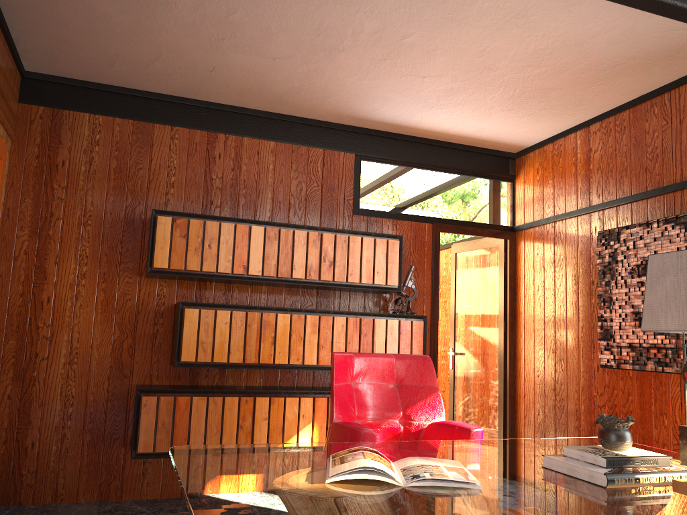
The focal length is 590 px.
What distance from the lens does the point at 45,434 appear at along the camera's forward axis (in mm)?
3493

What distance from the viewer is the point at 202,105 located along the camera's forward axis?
4010 millimetres

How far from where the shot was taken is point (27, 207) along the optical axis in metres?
3.60

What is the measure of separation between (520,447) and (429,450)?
0.40 metres

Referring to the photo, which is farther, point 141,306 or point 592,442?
point 141,306

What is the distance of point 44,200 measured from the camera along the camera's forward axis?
143 inches

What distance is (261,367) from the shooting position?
367 centimetres

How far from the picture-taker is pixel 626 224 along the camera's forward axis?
3.71 metres

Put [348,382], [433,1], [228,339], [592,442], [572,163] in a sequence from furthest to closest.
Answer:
[572,163] → [228,339] → [348,382] → [433,1] → [592,442]

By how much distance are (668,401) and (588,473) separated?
1.92m

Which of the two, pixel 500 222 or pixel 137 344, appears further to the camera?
pixel 500 222

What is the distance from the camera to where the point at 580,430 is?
392cm

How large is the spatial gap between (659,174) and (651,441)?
155 centimetres

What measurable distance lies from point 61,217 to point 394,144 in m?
2.36

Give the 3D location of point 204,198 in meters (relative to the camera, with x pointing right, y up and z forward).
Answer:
(-0.92, 0.39, 3.97)

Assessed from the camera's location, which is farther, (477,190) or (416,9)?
(477,190)

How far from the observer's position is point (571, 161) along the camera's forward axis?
13.9 ft

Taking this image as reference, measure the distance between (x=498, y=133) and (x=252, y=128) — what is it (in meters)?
1.80

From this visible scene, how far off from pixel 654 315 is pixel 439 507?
1.16 meters

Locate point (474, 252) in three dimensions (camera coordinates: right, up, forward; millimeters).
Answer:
(1128, 43, 5115)

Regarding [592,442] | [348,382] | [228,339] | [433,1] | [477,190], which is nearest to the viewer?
[592,442]

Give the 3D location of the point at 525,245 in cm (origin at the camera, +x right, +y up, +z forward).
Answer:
(142, 9, 464)

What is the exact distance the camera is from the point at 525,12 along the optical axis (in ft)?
9.18
